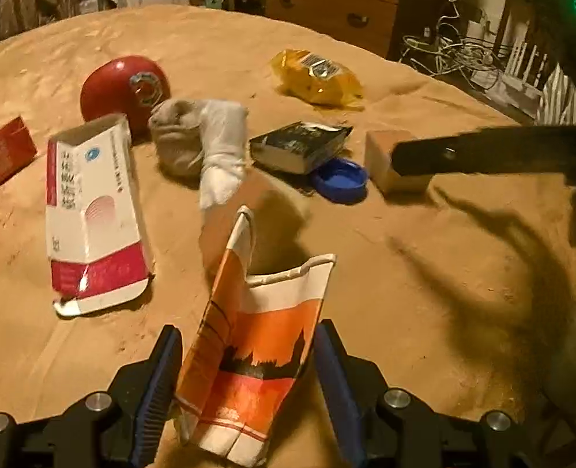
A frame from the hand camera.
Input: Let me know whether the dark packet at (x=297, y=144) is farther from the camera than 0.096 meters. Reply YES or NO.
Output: YES
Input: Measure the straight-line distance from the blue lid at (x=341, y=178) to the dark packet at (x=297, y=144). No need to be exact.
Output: 0.04 meters
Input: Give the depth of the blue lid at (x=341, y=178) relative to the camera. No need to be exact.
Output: 0.24 meters
